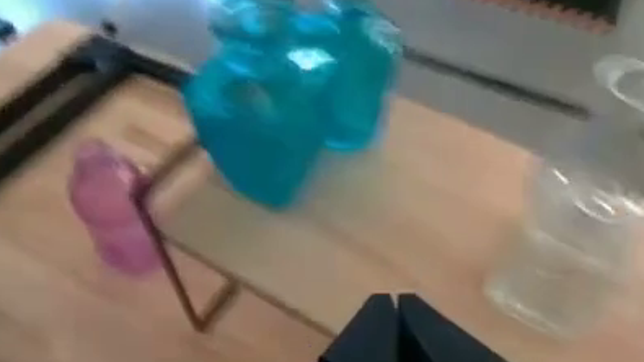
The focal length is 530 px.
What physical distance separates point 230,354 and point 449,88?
1699mm

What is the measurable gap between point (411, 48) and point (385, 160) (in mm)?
1853

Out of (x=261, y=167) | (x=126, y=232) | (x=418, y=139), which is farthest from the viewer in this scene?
(x=126, y=232)

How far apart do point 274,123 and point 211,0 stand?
2.275 metres

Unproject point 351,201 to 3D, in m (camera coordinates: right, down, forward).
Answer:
(0.020, 0.014, 0.350)

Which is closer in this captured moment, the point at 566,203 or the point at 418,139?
the point at 566,203

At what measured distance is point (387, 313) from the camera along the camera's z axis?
0.091 metres

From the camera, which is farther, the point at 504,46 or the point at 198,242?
the point at 504,46

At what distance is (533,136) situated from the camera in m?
1.796

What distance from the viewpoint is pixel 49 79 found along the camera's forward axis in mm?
638

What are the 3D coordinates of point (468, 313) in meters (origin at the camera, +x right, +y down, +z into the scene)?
(0.084, 0.076, 0.295)

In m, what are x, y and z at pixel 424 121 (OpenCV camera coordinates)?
(0.077, -0.044, 0.398)

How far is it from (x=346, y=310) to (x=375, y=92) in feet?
0.453

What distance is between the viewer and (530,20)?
2.255m

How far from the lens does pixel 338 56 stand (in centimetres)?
31.1

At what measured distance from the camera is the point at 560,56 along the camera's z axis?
208.4 cm

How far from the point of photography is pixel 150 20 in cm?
229.1

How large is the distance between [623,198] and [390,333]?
218 mm

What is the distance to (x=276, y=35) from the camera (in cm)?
28.5

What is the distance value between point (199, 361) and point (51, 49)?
47.2cm

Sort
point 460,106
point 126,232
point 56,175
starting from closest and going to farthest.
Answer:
point 126,232 → point 56,175 → point 460,106

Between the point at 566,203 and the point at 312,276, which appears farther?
the point at 312,276

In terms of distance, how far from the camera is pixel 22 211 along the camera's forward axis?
0.536 meters
